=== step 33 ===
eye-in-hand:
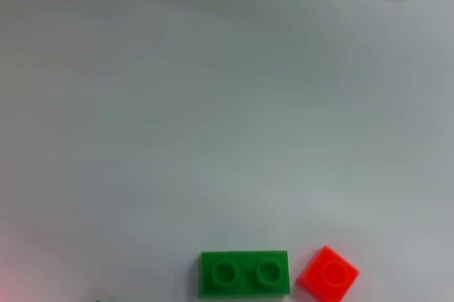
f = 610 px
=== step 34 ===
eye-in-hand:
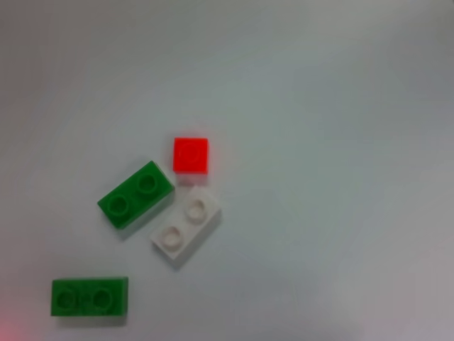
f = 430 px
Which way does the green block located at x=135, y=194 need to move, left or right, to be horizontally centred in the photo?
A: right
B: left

A

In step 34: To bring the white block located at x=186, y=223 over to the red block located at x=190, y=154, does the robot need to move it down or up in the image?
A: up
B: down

A

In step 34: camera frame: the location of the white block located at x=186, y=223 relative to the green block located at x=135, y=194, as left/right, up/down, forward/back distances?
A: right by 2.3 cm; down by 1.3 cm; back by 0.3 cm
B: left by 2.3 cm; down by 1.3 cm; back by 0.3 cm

A

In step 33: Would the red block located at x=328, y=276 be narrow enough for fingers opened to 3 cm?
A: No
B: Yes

B

